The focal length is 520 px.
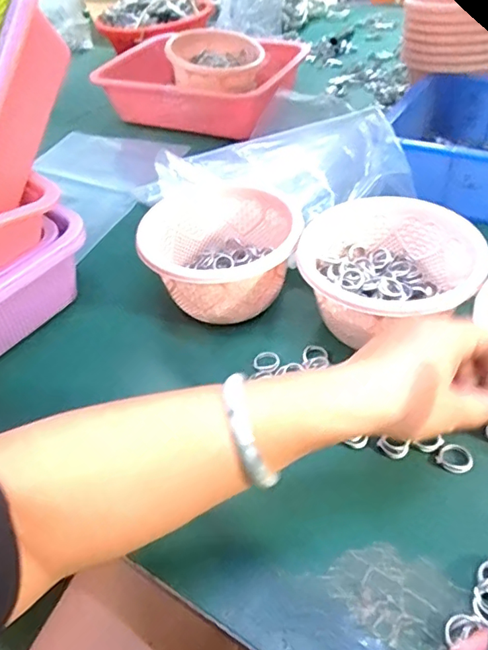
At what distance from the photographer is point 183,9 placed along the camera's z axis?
1018mm

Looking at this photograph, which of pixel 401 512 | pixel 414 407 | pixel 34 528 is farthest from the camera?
pixel 401 512

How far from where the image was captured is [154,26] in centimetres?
98.1

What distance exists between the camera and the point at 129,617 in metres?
0.458

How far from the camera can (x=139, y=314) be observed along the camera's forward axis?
20.23 inches

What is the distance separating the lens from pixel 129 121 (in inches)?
33.33

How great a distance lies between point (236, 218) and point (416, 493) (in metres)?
0.321

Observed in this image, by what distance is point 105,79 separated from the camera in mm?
806

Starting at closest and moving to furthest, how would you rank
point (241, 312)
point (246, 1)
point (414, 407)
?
point (414, 407)
point (241, 312)
point (246, 1)

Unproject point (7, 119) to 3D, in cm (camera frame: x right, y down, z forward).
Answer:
(-18.7, -16.3, 40.9)

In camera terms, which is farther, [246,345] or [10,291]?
[246,345]

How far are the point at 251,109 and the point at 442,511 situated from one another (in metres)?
0.601

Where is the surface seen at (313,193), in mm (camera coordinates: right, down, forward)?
(77, -146, 573)

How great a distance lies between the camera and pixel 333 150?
0.602 meters

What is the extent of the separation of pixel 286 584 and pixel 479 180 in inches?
17.79

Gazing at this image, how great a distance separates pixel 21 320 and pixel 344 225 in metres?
0.316

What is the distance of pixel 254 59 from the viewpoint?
2.653 ft

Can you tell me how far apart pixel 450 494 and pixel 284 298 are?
23.7 cm

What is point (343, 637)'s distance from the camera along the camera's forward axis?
306 millimetres

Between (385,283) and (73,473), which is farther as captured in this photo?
(385,283)

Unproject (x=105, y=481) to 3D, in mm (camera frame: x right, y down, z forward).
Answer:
(-72, 82, 269)

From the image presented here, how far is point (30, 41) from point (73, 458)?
1.111 feet
